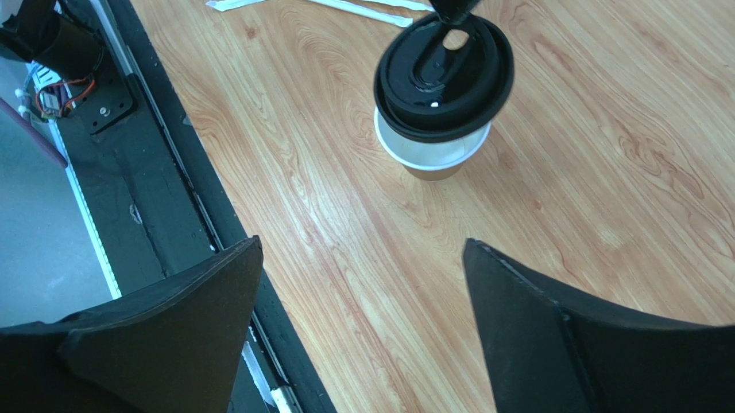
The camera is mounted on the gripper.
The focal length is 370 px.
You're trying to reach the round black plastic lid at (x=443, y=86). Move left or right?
right
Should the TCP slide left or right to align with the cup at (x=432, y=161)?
right
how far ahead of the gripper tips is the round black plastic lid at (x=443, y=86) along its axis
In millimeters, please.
113 millimeters
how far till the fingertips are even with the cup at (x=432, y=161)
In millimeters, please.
118 millimeters
